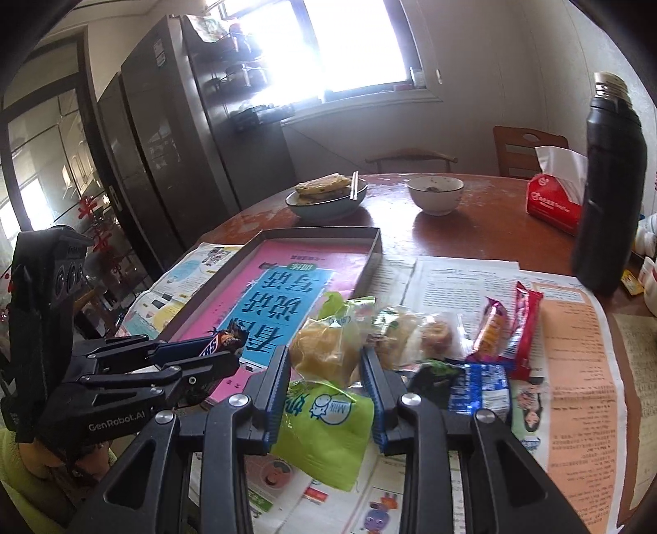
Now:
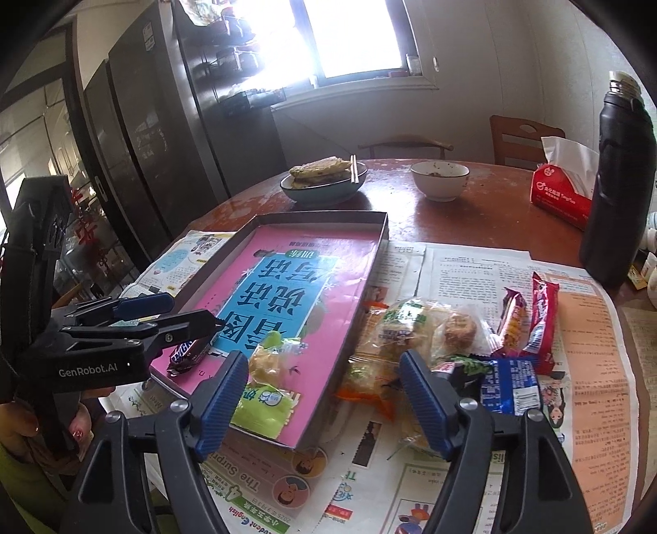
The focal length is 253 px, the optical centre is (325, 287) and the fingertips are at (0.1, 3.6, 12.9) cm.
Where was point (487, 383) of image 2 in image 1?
[457, 384]
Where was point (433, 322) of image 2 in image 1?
[405, 327]
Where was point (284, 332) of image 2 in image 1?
[281, 336]
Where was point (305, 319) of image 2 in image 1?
[299, 325]
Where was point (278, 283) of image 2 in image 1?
[278, 293]
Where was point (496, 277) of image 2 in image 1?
[481, 287]
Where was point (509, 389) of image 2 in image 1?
[478, 391]
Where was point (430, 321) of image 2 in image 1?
[402, 326]
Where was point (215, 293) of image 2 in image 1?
[222, 301]
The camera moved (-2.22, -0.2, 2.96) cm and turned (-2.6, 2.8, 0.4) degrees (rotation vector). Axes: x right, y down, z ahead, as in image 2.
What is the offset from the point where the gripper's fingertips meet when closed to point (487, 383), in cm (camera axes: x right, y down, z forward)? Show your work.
Same point in image 1: (457, 384)
Lens distortion: too large to triangulate
Depth ≈ 14.7 cm
Right of the camera ≈ 11.8 cm
Down from the camera ≈ 7.0 cm
Offset = (right, down, depth) - fingertips = (11.8, 7.0, 14.7) - (0.1, 3.6, 12.9) = (11.7, 3.4, 1.8) cm
Between the fingers? no
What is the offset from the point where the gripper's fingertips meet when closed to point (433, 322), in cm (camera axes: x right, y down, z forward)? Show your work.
Same point in image 1: (405, 327)
Lens distortion: too large to triangulate
Depth ≈ 16.8 cm
Right of the camera ≈ 7.7 cm
Down from the camera ≈ 2.5 cm
Offset = (right, down, depth) - fingertips = (7.7, 2.5, 16.8) - (0.1, 3.6, 12.9) = (7.6, -1.1, 3.9) cm
Between the fingers? no
